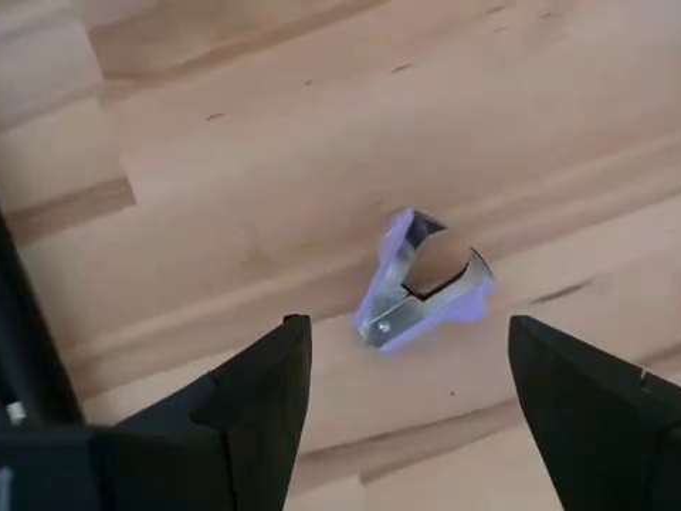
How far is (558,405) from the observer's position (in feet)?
0.266

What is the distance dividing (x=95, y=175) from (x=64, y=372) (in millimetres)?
87

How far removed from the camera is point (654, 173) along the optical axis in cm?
18.4

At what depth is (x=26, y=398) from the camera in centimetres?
19.6

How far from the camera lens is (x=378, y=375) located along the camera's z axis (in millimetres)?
198

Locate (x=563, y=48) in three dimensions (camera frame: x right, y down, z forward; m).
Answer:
(0.093, -0.086, 0.185)

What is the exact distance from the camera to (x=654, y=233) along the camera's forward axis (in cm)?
18.5

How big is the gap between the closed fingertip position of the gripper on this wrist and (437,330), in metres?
0.091

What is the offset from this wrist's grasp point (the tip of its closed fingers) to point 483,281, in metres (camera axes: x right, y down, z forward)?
(0.038, -0.010, 0.067)

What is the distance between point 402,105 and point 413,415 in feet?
0.435

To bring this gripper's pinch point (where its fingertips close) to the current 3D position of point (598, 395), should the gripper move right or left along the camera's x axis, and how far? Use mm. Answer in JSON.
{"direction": "right", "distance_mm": 23}

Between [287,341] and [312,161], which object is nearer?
[287,341]

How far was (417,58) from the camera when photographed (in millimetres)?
190

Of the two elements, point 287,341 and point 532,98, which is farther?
point 532,98

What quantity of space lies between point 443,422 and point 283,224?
4.33 inches

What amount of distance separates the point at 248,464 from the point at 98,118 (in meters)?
0.186

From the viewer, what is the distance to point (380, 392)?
19.8cm

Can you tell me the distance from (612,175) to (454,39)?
0.087 meters

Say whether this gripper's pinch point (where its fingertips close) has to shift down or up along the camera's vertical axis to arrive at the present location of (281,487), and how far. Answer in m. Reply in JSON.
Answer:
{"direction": "down", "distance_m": 0.022}

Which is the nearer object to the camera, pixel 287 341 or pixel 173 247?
pixel 287 341

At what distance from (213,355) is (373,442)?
0.080 metres

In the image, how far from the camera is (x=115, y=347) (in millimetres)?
207

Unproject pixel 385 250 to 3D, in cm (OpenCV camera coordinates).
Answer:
(1.8, -0.2, 18.7)

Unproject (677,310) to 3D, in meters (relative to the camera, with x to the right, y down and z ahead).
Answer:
(0.144, 0.023, 0.185)

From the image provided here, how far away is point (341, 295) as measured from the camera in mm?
198
